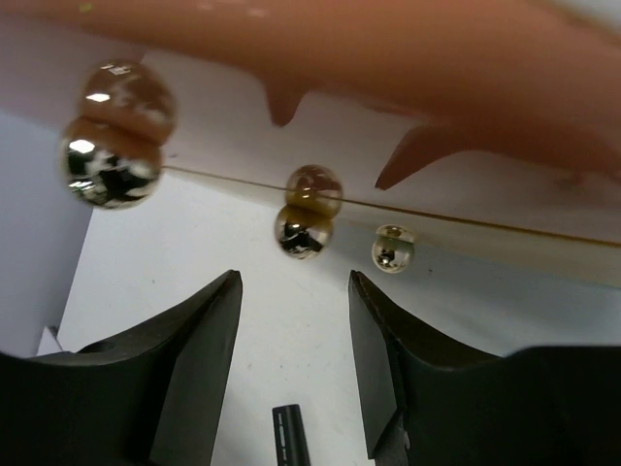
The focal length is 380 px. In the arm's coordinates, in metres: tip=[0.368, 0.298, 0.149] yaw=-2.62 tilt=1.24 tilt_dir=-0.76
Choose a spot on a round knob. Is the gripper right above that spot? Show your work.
Round knob: at (304, 233)
Going straight down, the gripper lands at: (430, 303)
Error right in the image ≈ 0.013 m, ignoring height (the point only appears left of the landing spot because of the viewpoint)
Error up in the image ≈ 0.016 m
Image right, in the arm's axes = (cos(yaw), sin(yaw)) = (cos(-2.62), sin(-2.62)) = (-0.867, -0.498)
Image up, in the arm's axes = (-sin(yaw), cos(yaw)) = (0.498, -0.867)
Move = error right × image right + error up × image up = 0.013 × (-0.867, -0.498) + 0.016 × (0.498, -0.867) = (-0.003, -0.020) m
New position = tip + move = (0.368, 0.298) + (-0.003, -0.020) = (0.365, 0.278) m
Length of the move = √((-0.003)² + (-0.020)²) = 0.02022 m
Lined up (within 0.02 m)? 0.02022 ≥ 0.02, so no
